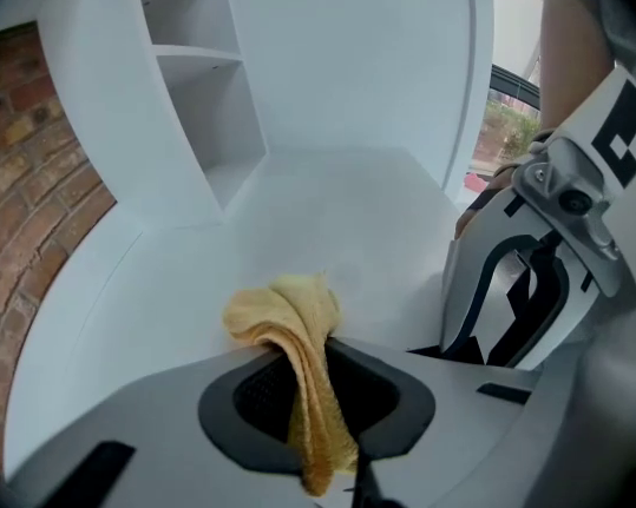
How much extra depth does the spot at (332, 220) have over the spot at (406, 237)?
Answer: Roughly 3.1 centimetres.
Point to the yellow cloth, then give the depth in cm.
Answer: (283, 317), 9.5 centimetres
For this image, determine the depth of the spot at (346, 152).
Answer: Roughly 40.7 centimetres.
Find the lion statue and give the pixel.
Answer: Lion statue not visible.
